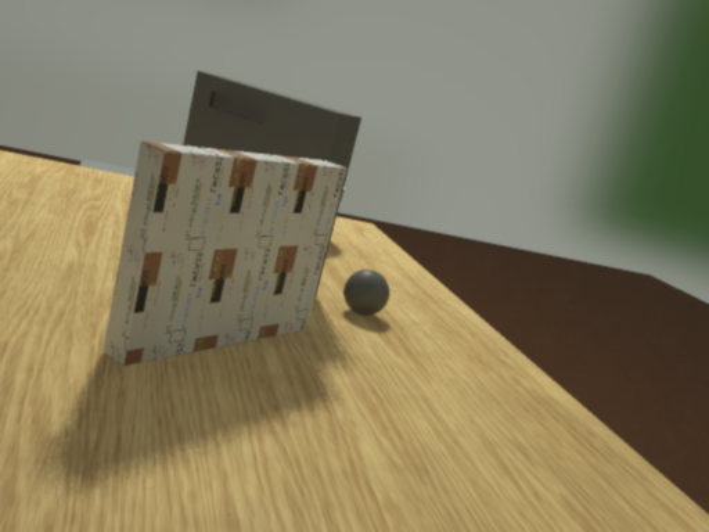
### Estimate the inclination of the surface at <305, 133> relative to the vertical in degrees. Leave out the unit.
0

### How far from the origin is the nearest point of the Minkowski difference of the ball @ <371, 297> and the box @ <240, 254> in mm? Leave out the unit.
66

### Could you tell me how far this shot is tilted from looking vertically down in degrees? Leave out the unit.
76

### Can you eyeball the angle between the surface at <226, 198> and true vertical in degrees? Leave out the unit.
0

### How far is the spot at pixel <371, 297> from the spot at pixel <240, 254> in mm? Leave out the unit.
167

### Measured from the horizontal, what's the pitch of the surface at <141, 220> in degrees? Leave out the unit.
90

